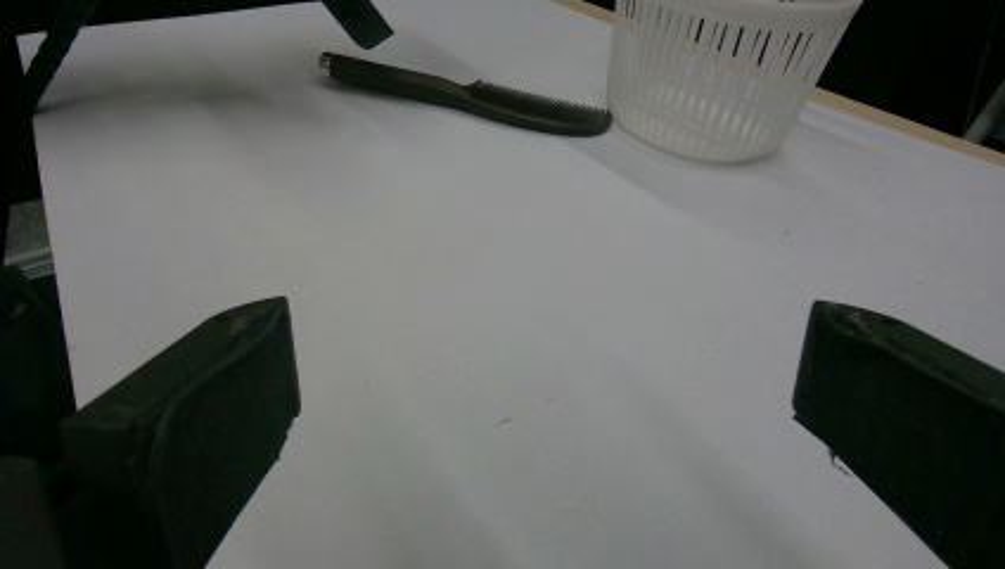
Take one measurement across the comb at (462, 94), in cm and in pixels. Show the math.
Actual span ≈ 22.0 cm
Opposite edges: (318, 61), (605, 128)
Span in pixels = √((605 - 318)² + (128 - 61)²) = 295 px
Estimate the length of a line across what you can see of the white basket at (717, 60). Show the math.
Actual span ≈ 12.1 cm
Opposite edges: (610, 80), (816, 80)
Span in pixels = 816 - 610 = 206 px
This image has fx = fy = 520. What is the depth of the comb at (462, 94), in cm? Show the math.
Depth = focal length · actual span / span in pixels = 520 · 22.0 / 295 = 38.8 cm
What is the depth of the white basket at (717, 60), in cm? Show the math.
Depth = focal length · actual span / span in pixels = 520 · 12.1 / 206 = 30.5 cm
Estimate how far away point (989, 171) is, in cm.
33.5
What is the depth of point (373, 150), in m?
0.321
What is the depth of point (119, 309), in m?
0.214
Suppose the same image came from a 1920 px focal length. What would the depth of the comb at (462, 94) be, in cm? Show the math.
Depth = focal length · actual span / span in pixels = 1920 · 22.0 / 295 = 143.2 cm
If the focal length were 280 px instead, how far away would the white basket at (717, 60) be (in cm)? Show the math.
Depth = focal length · actual span / span in pixels = 280 · 12.1 / 206 = 16.4 cm
